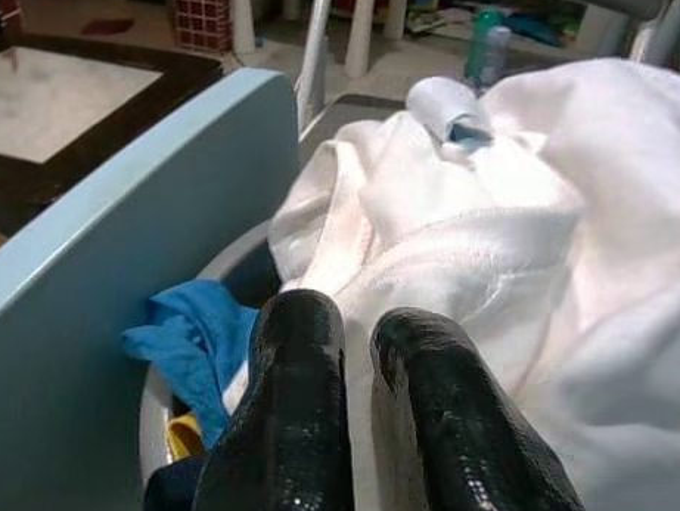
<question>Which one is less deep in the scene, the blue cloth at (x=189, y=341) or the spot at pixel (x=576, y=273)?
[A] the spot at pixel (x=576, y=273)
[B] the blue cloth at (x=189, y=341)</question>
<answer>A</answer>
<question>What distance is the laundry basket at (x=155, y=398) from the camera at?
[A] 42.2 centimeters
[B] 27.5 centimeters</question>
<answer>B</answer>
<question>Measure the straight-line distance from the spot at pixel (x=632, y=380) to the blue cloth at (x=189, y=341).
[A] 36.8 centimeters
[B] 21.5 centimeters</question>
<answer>B</answer>
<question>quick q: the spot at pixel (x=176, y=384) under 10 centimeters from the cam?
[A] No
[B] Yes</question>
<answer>A</answer>
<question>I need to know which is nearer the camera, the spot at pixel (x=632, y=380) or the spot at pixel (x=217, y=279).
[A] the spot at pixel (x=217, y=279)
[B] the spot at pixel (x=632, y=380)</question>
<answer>B</answer>
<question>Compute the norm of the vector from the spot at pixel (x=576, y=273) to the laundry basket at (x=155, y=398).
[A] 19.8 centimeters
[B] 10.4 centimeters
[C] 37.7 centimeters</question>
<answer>A</answer>
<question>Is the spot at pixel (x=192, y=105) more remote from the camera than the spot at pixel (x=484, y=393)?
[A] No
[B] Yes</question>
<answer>B</answer>
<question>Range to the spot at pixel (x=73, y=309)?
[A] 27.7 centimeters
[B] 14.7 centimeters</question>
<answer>A</answer>
